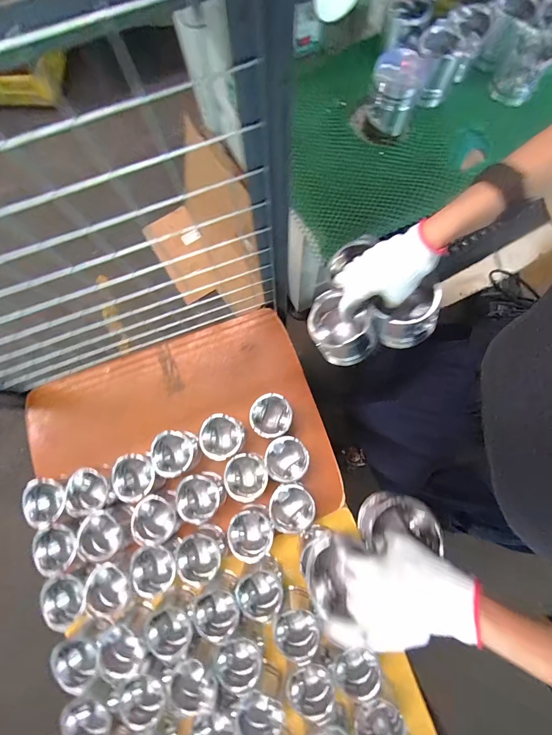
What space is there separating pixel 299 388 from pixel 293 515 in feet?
0.935

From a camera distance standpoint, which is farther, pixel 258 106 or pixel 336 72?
pixel 336 72

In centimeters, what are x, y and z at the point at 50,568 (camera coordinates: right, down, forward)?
(-45.4, 40.6, 63.0)

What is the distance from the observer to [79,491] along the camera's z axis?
679 millimetres

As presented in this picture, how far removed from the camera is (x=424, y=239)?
37.2 cm

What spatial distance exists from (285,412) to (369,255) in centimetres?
38.6

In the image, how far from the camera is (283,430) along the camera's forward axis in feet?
2.185

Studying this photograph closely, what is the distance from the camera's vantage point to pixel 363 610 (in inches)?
13.22

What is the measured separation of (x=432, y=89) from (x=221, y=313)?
63.7 centimetres

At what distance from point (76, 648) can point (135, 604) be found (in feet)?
0.436

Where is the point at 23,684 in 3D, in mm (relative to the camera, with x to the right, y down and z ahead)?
(-902, 1130, 1116)

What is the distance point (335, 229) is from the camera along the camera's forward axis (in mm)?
623

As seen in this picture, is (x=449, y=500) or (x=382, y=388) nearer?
(x=449, y=500)

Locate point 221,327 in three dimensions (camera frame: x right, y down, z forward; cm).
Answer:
(-13.9, -10.1, 79.0)

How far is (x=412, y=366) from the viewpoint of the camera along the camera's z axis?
55.3cm

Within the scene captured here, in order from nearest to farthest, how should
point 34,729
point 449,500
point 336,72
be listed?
1. point 449,500
2. point 336,72
3. point 34,729

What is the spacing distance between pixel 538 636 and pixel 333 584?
8.38 inches

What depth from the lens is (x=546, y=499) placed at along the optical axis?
0.212 metres

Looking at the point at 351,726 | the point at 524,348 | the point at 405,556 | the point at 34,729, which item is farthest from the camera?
the point at 34,729

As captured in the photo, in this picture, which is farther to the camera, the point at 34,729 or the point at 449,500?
the point at 34,729

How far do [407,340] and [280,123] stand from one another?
0.314 m

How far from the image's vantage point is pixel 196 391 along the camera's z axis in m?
0.770

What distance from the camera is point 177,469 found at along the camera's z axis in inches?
27.30
